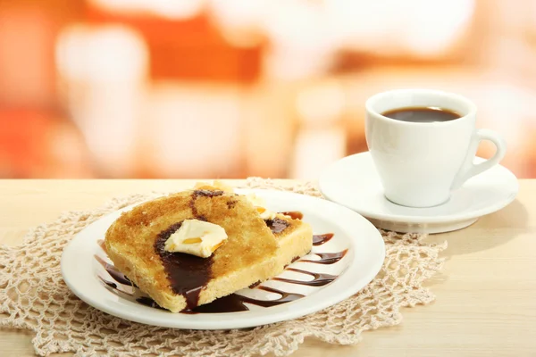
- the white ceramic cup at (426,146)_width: 8cm
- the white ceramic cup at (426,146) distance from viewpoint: 72cm
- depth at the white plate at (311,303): 59cm
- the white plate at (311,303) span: 19cm
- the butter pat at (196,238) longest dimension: 4cm
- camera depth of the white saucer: 71cm
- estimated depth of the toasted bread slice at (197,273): 61cm
